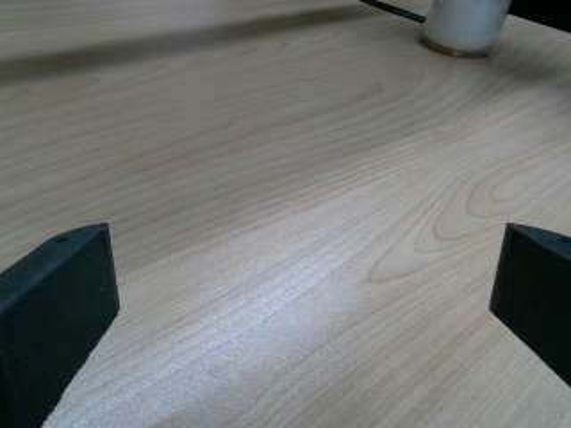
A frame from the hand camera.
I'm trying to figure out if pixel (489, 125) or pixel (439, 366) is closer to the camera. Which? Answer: pixel (439, 366)
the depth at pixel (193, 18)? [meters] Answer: 0.499
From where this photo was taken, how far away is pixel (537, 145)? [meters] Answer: 0.352
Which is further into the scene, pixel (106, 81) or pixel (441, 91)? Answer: pixel (441, 91)
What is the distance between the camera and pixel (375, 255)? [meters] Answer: 0.226
